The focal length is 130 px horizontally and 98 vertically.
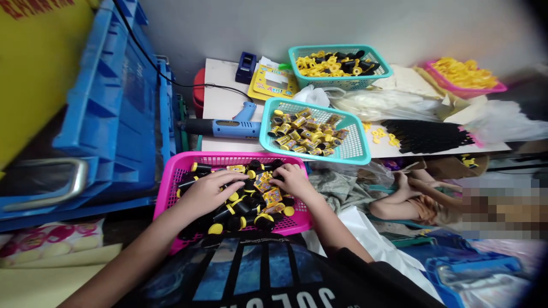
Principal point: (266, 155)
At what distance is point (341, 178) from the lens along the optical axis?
642 mm

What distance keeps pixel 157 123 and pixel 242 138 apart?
0.259 metres

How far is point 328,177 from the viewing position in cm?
66.9

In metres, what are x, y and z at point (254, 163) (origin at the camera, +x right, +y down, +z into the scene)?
(-0.034, 0.031, 0.380)

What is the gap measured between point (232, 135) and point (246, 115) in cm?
11.7

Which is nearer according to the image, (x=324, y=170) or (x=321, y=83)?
(x=321, y=83)

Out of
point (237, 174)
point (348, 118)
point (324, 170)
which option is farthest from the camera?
point (324, 170)

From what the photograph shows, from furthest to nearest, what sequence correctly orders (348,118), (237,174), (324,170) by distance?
(324,170) → (348,118) → (237,174)

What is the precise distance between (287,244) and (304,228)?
0.462ft

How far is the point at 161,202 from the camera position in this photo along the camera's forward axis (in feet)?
0.881

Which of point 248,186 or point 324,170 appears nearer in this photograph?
point 248,186

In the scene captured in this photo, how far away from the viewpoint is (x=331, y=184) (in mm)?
617

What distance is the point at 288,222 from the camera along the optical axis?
0.354 meters

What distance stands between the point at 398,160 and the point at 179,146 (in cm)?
114.5

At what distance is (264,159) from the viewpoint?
15.83 inches

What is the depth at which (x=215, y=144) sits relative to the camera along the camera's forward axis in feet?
1.371

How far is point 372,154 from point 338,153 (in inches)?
6.98

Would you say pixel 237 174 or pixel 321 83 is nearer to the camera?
pixel 237 174

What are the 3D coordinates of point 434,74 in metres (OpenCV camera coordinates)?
(0.779, -0.499, 0.622)

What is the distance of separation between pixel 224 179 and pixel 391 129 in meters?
0.821

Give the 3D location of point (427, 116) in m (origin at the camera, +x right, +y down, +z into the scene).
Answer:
(0.783, -0.247, 0.650)

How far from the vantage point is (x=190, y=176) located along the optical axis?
0.343 meters

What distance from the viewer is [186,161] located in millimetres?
336
